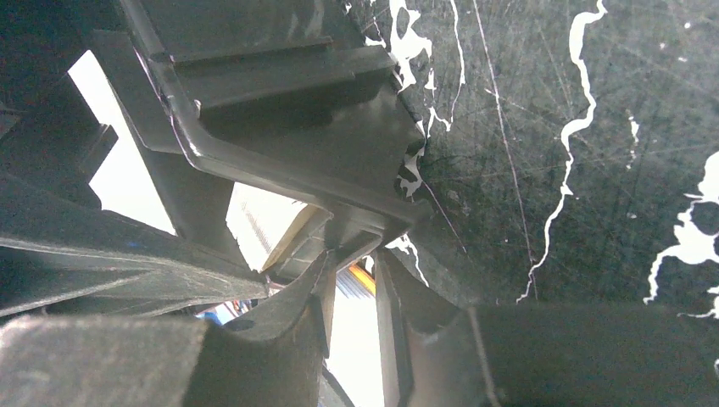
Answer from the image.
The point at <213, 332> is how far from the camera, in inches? 1.5in or so.
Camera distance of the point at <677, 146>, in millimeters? It's about 77mm away.
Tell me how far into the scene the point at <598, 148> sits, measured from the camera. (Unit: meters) The depth is 0.090m.
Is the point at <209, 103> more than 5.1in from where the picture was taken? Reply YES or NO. NO
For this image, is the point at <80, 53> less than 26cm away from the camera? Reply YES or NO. YES
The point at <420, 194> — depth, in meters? Roughly 0.148m from the viewpoint.
